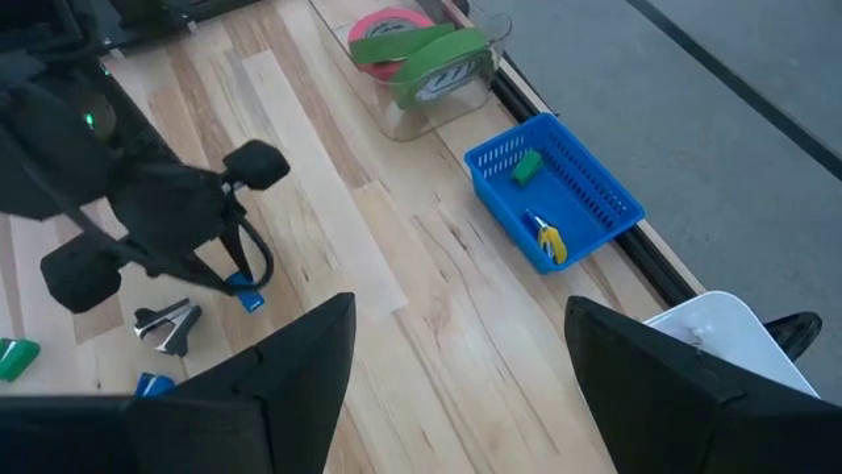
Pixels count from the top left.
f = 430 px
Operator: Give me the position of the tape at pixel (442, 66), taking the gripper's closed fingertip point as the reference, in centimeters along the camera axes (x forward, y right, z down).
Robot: (32.1, 1.0, -19.2)
